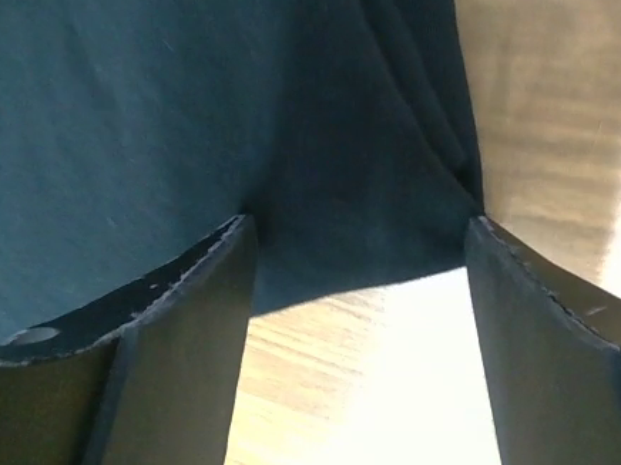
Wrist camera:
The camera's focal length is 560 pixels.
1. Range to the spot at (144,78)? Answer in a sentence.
The camera is 17.1 cm from the spot at (144,78).
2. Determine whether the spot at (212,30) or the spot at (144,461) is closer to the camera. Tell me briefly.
The spot at (144,461), I think.
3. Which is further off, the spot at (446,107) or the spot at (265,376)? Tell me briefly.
the spot at (265,376)
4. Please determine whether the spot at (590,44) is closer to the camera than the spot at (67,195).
Yes
